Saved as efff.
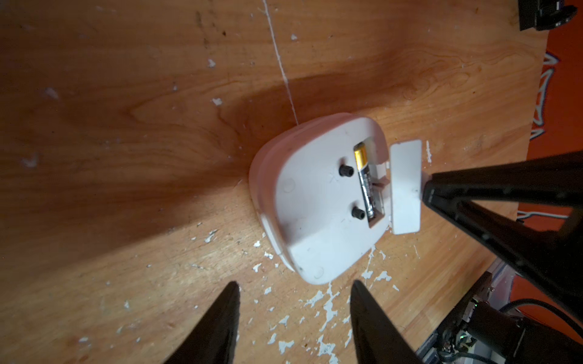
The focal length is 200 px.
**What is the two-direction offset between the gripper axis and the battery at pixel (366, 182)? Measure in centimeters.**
Right by 4.6 centimetres, up by 2.5 centimetres

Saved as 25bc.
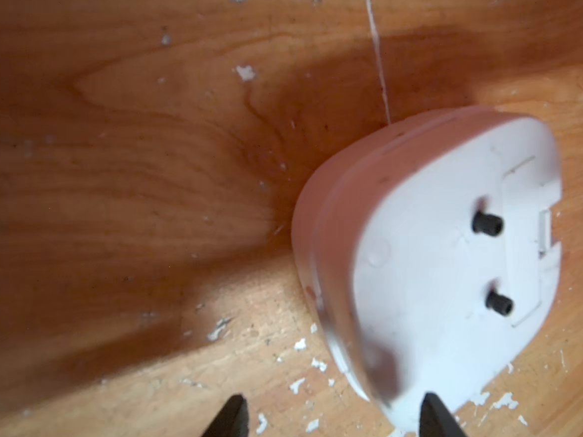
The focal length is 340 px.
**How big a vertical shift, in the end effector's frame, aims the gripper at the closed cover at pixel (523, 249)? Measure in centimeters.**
Up by 2.9 centimetres

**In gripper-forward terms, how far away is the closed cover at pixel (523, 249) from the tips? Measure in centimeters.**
3.5 centimetres

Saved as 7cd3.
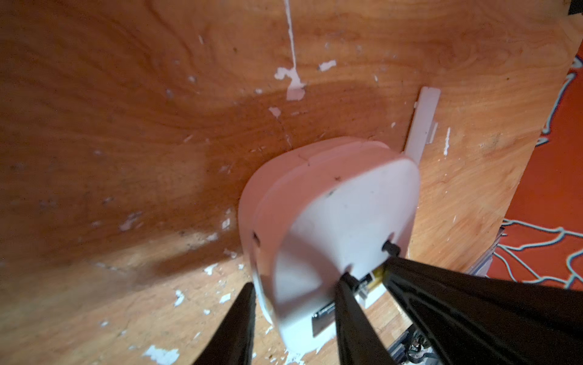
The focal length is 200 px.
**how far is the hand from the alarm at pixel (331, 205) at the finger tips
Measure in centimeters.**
4.8 centimetres

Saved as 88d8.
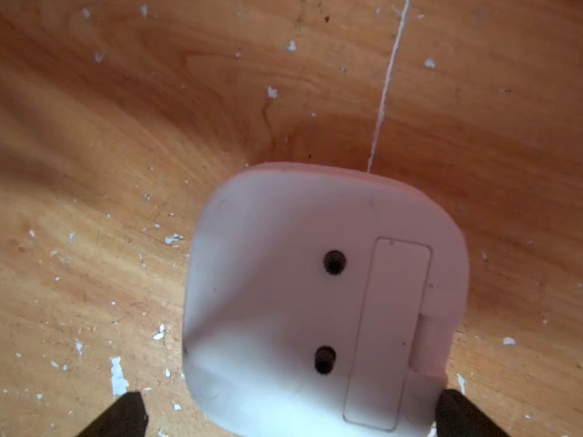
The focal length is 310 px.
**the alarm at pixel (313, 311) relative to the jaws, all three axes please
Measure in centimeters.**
Right by 0.6 centimetres, up by 2.5 centimetres, forward by 1.3 centimetres

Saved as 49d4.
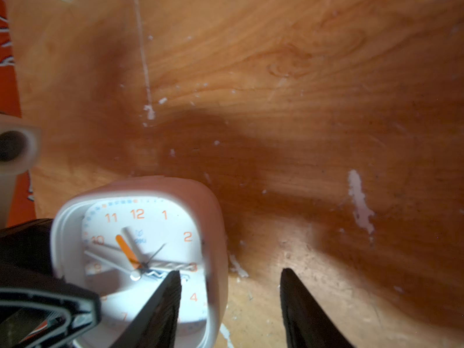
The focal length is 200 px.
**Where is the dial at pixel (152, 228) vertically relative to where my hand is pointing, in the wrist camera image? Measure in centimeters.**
Up by 0.7 centimetres

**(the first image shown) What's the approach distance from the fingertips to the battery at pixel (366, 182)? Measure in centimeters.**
5.4 centimetres

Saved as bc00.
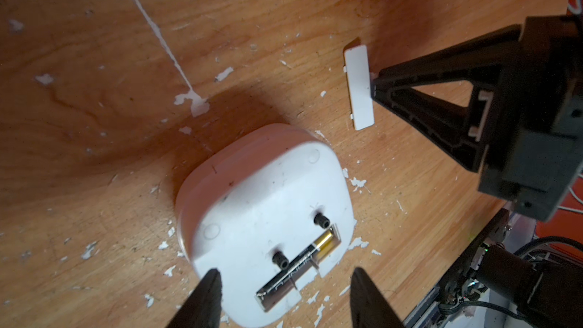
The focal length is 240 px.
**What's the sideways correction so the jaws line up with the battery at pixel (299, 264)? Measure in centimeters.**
Right by 0.8 centimetres

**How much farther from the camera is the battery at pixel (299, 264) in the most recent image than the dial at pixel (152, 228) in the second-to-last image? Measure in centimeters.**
2.0 centimetres

